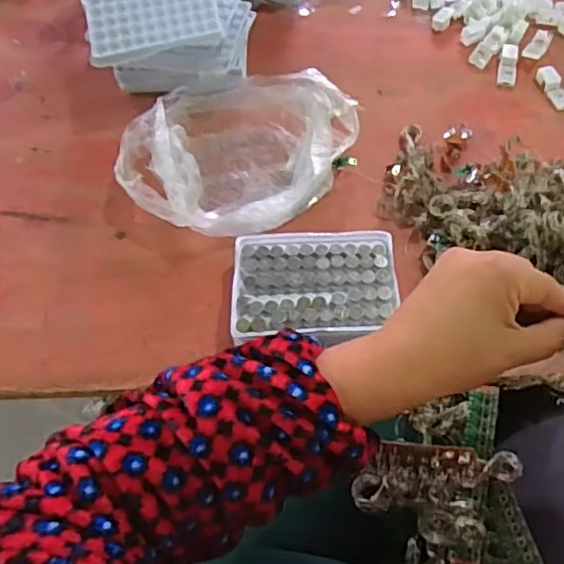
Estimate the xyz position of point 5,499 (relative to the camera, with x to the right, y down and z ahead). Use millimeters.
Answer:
(-129, 102, 299)

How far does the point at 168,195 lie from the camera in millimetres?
525

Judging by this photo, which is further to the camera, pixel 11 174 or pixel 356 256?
pixel 11 174

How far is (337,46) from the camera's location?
0.69 meters

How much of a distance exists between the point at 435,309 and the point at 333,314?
149 mm

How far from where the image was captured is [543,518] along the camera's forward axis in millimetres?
454

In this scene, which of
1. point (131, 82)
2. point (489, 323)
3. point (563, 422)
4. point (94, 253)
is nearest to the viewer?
point (489, 323)

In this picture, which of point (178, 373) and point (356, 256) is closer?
point (178, 373)

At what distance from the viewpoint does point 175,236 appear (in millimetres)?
555

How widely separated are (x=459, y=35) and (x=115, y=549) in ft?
2.04

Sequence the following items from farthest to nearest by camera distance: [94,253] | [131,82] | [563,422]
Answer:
[131,82]
[94,253]
[563,422]

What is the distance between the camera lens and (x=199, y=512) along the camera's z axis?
1.050 feet

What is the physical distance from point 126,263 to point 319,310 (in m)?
0.19

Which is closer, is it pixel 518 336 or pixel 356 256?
pixel 518 336

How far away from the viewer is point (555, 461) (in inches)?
18.34

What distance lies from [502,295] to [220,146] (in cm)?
37.0

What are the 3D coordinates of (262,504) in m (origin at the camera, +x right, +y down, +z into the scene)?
(-0.010, 0.117, 0.319)

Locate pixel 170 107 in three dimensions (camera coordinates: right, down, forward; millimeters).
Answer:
(-103, -165, 585)

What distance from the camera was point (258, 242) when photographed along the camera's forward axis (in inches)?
19.69

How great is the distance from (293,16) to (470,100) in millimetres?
234

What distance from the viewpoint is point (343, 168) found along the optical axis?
57.9 cm

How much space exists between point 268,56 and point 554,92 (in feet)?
1.03

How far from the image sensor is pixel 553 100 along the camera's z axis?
609 mm
